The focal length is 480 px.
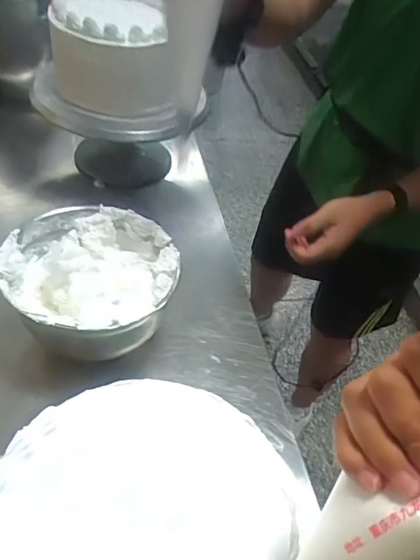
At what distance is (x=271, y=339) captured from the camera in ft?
5.33

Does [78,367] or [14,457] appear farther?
[78,367]

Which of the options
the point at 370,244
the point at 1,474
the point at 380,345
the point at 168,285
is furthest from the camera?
the point at 380,345

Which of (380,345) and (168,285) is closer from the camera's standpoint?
(168,285)

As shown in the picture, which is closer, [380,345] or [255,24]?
[255,24]

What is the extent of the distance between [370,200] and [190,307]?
0.29m

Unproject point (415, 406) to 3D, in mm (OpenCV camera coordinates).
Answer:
(86, 53, 197)

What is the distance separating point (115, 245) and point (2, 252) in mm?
152

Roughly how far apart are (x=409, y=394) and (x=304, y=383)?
107.0cm

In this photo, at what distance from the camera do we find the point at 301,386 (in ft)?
4.08

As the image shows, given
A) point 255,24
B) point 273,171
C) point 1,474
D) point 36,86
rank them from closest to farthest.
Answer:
point 1,474 → point 255,24 → point 36,86 → point 273,171

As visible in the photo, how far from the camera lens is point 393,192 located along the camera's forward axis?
705 mm

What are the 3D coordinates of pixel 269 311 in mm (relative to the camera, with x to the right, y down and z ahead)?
(184, 100, 1489)

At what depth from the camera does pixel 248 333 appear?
687 millimetres

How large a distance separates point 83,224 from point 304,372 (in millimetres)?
768

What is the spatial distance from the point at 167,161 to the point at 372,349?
106.9cm

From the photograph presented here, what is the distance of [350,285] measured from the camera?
3.267 ft

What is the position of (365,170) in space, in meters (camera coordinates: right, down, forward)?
(0.268, -0.186, 0.848)

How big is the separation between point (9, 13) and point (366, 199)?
687 millimetres

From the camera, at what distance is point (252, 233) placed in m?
1.98

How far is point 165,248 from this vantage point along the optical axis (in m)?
0.61

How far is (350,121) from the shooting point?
0.84 m

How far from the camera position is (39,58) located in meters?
1.03
